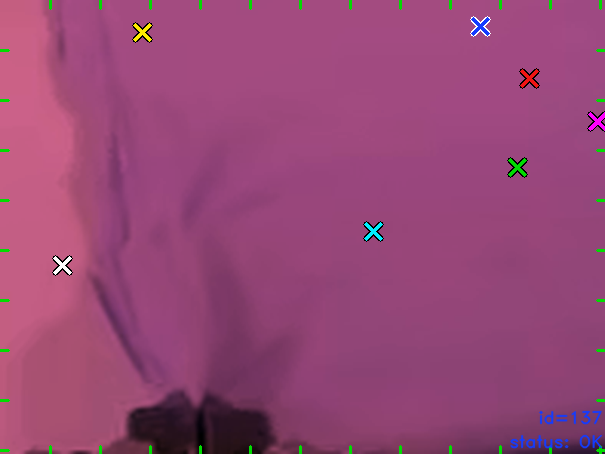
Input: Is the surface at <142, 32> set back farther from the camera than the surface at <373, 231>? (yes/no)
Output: Yes.
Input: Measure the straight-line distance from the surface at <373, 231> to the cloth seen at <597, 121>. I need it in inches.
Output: 4.3 inches.
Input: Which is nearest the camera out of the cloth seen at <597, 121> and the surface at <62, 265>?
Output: The surface at <62, 265>.
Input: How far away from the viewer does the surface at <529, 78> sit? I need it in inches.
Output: 16.8 inches.
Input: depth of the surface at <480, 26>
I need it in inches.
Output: 18.0 inches.
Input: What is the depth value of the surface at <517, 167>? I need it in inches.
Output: 15.0 inches.
